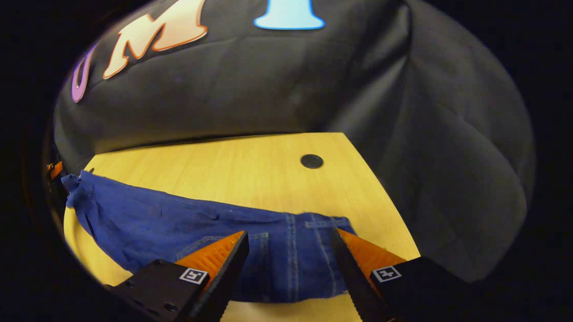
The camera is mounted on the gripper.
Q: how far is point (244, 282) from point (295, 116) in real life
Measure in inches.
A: 18.0 inches
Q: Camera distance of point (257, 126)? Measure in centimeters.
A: 46.1 centimeters
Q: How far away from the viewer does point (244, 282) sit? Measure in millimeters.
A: 134 millimeters
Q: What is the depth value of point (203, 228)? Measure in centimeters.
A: 20.5 centimeters
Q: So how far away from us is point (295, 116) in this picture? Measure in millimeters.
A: 469 millimeters
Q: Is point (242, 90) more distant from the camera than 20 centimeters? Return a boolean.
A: true
